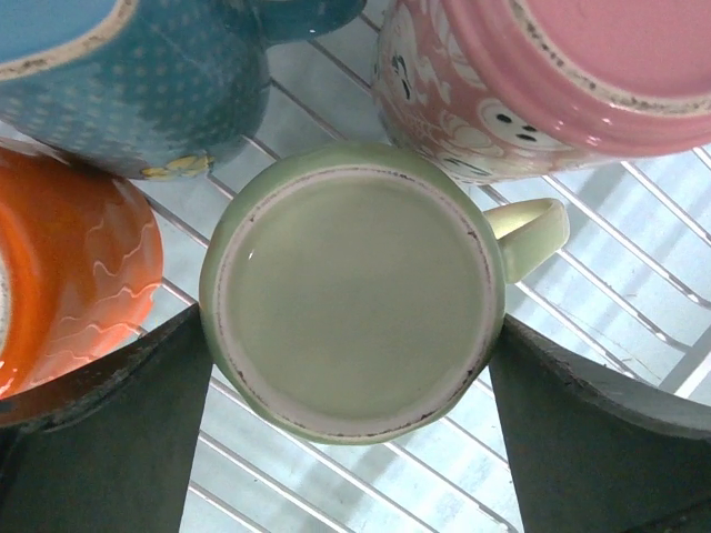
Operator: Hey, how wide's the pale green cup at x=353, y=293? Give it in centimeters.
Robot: Around 7.3cm, I'd say.
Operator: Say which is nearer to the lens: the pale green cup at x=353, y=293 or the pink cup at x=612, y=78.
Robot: That would be the pink cup.
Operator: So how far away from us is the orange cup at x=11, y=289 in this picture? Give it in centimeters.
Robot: That's 11.3cm.
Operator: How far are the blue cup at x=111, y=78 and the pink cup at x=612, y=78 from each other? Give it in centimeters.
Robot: About 10.1cm.
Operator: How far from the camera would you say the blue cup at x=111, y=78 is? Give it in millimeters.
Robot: I'd say 102mm.
